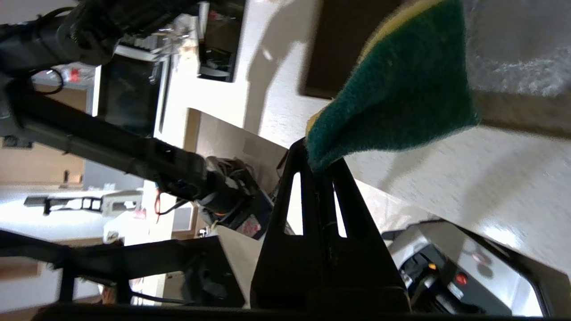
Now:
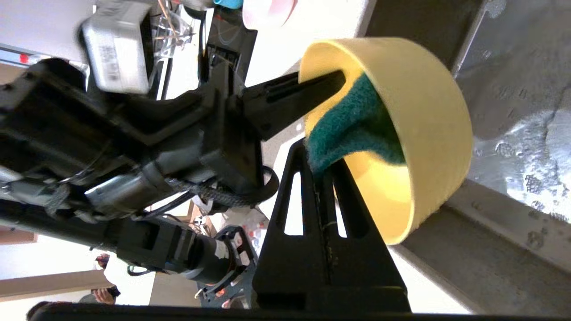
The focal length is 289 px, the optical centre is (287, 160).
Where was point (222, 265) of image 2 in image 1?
[232, 194]
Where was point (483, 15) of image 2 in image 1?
out of view
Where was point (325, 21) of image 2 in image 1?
out of view
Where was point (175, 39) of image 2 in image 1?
[173, 38]
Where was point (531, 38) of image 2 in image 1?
out of view
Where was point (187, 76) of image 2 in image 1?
[187, 69]
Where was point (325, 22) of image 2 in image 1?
out of view
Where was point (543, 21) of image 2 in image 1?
out of view
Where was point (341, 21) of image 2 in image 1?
out of view
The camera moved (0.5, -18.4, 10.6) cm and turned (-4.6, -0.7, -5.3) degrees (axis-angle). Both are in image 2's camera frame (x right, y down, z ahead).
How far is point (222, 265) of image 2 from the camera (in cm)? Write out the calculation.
Match in image 1: (232, 194)
Lens distortion: small
With the camera's turn undone = (232, 194) rotated by (4.6, 0.7, 5.3) degrees = (234, 166)
Disparity in y = 166 − 265 = -99 px
Pixels from centre = 166 − 160 = 6 px
Depth = (focal length × move down − pixels from centre × move ahead) ÷ disparity = (289 × (-18.4) − 6 × 10.6) ÷ (-99) = (-5317.6 − 63.6) ÷ (-99) = -5381.2 ÷ (-99) = 54.4 cm
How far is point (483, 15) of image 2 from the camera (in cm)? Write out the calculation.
Match in image 1: out of view, so can't triangulate
Depth by eye ≈ 41.6 cm
